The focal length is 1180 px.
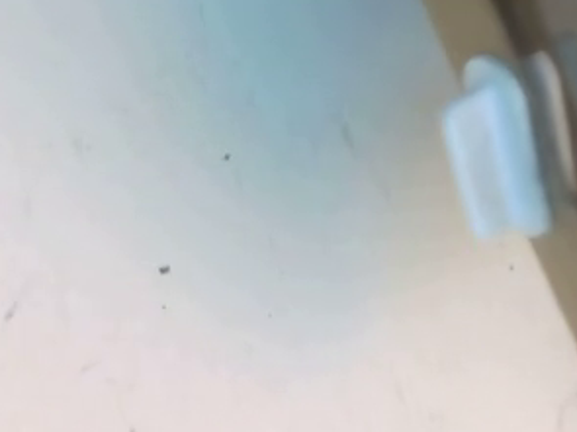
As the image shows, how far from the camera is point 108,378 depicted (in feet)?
1.04

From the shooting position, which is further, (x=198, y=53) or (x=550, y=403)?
(x=550, y=403)

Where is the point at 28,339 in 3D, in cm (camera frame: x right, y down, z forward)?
(-6.6, 3.1, 30.5)

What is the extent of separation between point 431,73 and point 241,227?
8.8 cm

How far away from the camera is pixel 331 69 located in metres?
0.36

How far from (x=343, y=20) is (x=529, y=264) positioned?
10.9 cm

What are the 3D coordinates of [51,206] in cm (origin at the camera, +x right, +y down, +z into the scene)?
(-6.1, -0.3, 31.0)

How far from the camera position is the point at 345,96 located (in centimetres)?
36.3

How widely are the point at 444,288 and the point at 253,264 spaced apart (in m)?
0.07

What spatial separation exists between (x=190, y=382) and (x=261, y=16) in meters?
0.11

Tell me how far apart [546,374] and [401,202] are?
0.277ft

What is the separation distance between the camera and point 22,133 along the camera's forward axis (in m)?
0.31

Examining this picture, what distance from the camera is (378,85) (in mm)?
370

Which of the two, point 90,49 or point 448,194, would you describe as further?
point 448,194

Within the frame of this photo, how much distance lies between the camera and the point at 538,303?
0.40m

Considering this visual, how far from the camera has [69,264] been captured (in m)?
0.31

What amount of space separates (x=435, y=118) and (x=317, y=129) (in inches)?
1.82

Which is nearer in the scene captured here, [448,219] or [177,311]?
[177,311]

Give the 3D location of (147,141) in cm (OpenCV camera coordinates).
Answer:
(-3.9, -2.0, 32.6)

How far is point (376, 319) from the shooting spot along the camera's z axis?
36.5cm

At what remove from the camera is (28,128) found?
0.31m
